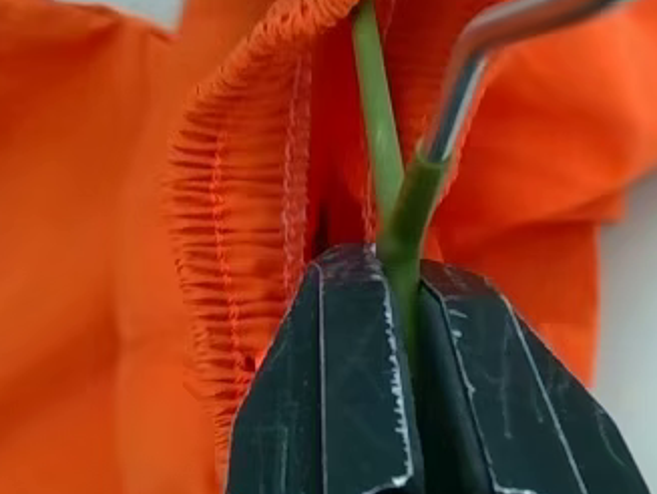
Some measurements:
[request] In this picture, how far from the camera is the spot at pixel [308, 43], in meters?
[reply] 0.109 m from the camera.
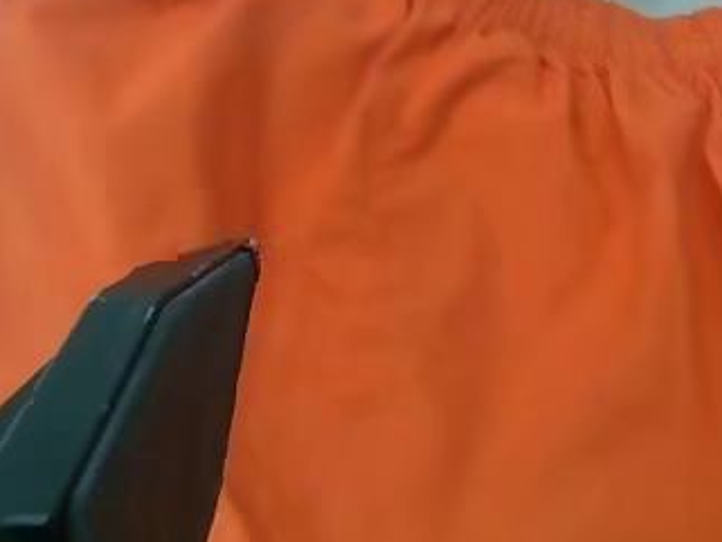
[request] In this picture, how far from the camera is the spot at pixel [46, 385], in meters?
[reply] 0.072 m from the camera.
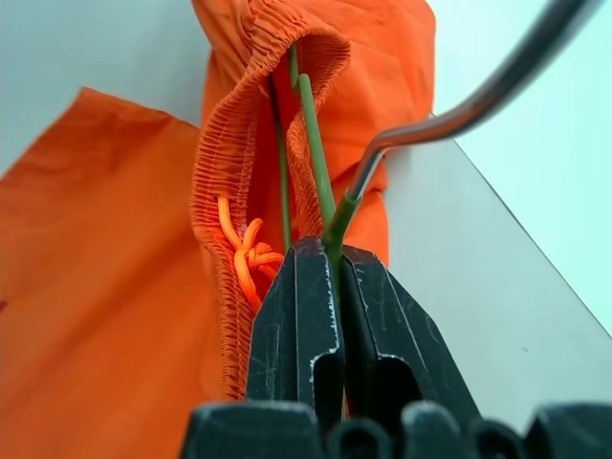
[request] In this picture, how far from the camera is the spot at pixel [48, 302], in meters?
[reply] 0.238 m from the camera.
